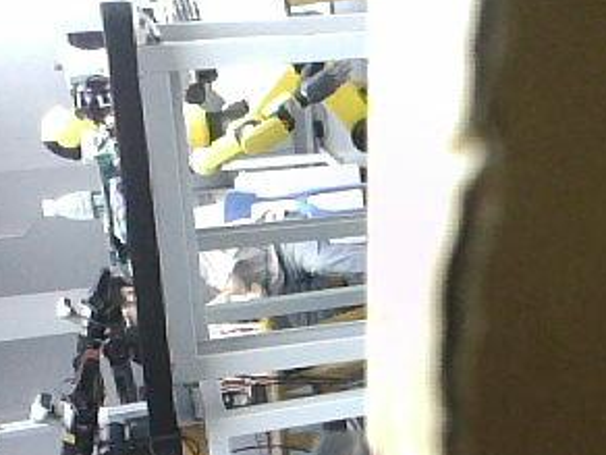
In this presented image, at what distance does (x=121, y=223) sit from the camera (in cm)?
207.6

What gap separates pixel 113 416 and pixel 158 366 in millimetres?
225

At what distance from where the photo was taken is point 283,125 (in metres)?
3.457

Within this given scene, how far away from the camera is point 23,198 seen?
546.0 centimetres

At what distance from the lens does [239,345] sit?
1966mm

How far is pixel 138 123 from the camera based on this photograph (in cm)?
173.9

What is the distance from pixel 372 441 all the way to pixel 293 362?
1.865 metres

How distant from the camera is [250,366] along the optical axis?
6.420 ft

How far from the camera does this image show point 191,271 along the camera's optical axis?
186.4cm

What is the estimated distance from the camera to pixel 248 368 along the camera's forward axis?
6.421ft

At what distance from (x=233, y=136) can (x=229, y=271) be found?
45.8 cm

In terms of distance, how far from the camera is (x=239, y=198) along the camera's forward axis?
3674 mm

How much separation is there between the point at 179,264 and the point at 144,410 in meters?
0.352

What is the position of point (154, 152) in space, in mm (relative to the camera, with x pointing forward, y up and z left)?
(1787, 128, 253)

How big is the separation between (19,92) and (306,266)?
2.461 m

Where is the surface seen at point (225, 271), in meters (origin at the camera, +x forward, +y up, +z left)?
(3.503, -0.148, 0.262)

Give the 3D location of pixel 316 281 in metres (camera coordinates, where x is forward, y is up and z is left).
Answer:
(3.492, -0.184, -0.047)
